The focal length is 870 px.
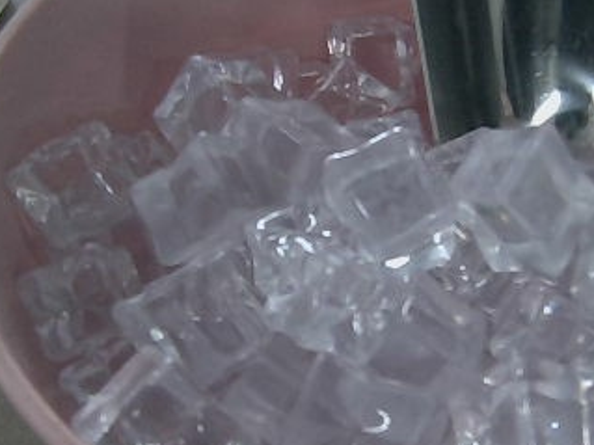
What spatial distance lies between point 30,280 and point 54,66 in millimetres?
55

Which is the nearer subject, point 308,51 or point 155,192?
point 155,192

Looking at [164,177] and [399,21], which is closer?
[164,177]

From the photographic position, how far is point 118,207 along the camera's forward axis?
19.2 cm

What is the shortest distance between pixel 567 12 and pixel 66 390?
0.151 metres

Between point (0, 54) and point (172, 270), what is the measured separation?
5.6cm

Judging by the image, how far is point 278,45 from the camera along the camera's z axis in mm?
250

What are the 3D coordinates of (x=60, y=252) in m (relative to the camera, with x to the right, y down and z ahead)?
(-0.048, 0.006, 0.180)

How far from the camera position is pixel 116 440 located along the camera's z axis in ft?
0.480

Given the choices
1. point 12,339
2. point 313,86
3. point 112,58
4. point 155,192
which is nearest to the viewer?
point 12,339

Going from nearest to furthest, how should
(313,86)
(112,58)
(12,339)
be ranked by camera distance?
(12,339) → (112,58) → (313,86)

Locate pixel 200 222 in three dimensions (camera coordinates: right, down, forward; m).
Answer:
(-0.021, 0.000, 0.194)

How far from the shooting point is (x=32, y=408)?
0.428 feet

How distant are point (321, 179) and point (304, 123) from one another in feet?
0.048

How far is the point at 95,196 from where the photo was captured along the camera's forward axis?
191 mm

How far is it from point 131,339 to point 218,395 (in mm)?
20

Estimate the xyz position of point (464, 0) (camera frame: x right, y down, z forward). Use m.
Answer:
(0.042, -0.056, 0.220)

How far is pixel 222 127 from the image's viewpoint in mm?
212

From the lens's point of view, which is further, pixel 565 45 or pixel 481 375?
pixel 565 45

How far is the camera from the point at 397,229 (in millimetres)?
188

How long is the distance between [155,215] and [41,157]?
0.085 feet

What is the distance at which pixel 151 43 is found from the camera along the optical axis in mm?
226

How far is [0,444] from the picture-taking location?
23.1 cm
